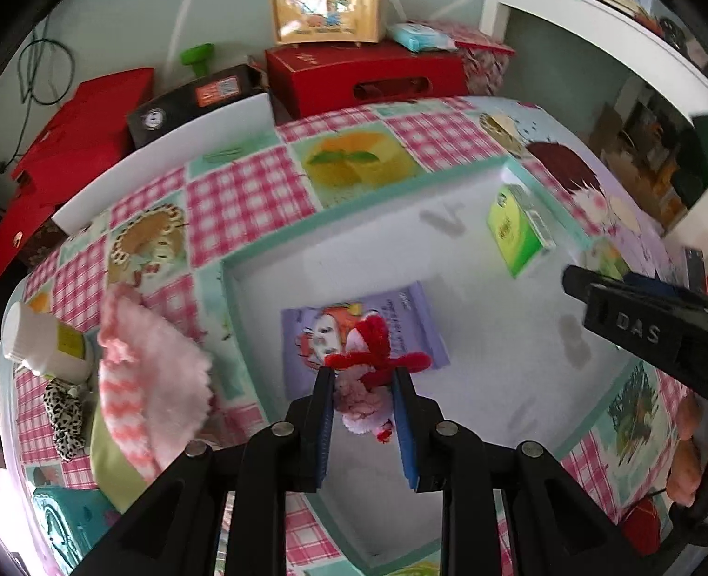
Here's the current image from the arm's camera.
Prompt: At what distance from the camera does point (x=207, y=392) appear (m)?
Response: 0.162 m

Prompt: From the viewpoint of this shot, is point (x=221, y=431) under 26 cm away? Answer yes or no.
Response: yes

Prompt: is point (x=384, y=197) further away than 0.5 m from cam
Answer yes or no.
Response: no

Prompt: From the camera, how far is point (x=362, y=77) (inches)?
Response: 14.5 in

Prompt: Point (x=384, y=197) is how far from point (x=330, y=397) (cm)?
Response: 17.2 cm

